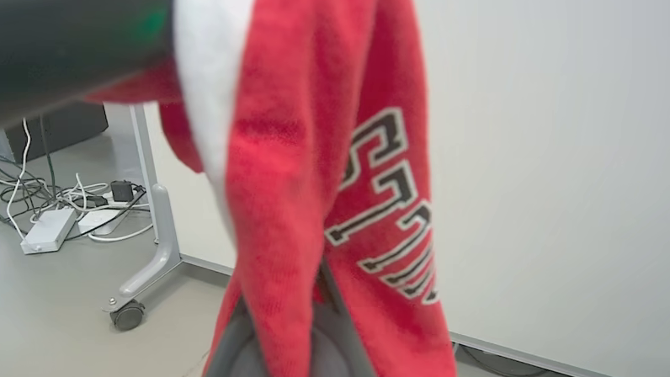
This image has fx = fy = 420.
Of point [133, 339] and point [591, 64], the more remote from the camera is point [133, 339].
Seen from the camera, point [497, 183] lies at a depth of 23 inches.
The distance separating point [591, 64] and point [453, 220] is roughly 10 inches.
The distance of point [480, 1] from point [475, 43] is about 2 inches.
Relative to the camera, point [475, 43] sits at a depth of 21 inches.
